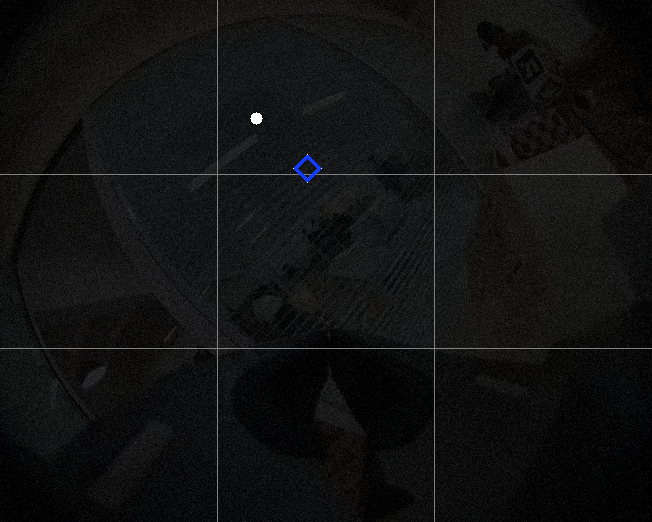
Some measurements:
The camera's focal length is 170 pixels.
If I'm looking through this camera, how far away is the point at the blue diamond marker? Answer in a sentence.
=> The point at the blue diamond marker sits about 0.402 m away.
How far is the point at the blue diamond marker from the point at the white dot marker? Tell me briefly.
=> Roughly 0.227 m in a straight line.
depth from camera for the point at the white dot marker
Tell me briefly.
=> Around 0.362 m.
